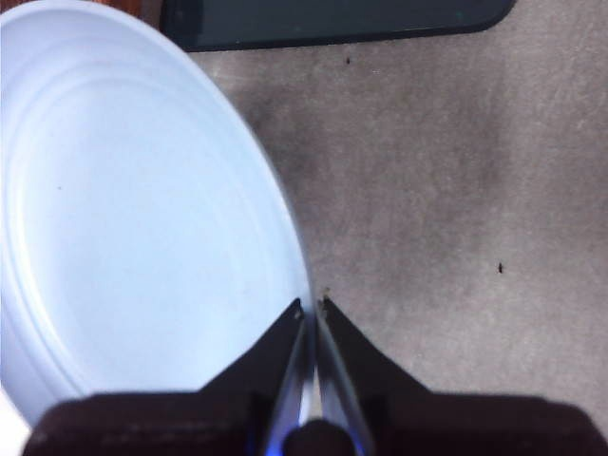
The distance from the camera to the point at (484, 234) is 252 millimeters.
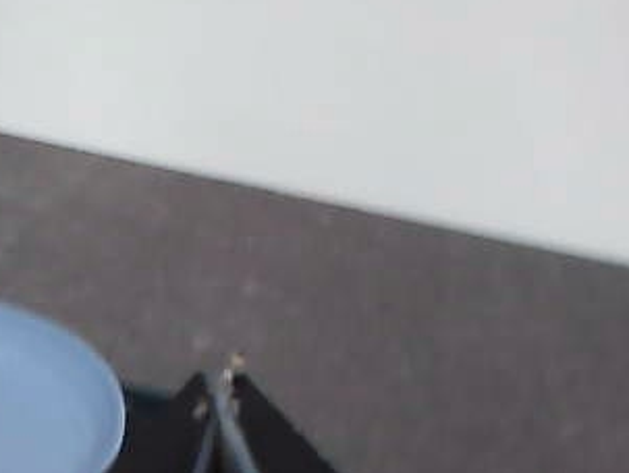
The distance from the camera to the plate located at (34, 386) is 451 millimeters.
